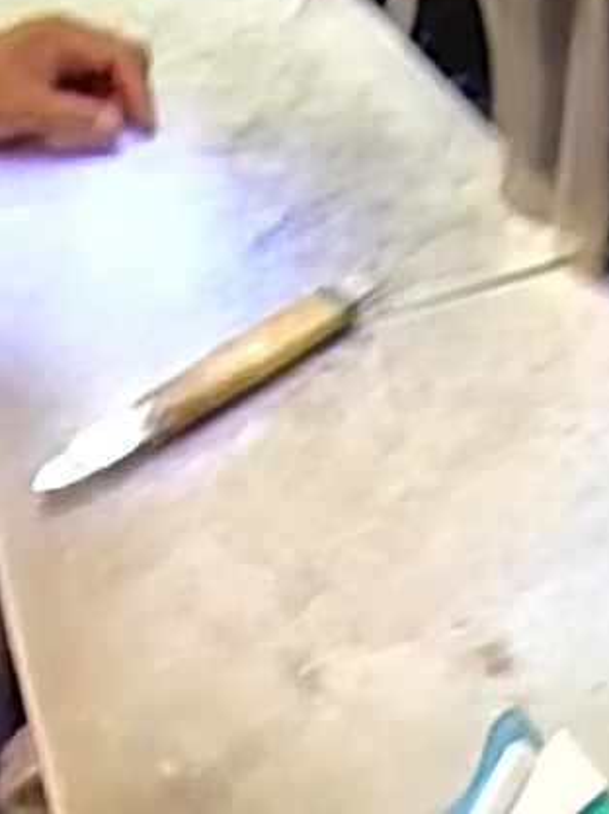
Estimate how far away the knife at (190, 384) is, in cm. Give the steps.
Opposite edges: (33, 492), (370, 283)
Real size across the view ≈ 16.7 cm
Size in the image = sqrt((370 - 33)^2 + (492 - 283)^2) = 397 px
Focal length ≈ 1570 px
Depth = focal length * real size / size in the image = 1570 * 16.7 / 397 = 66.0 cm
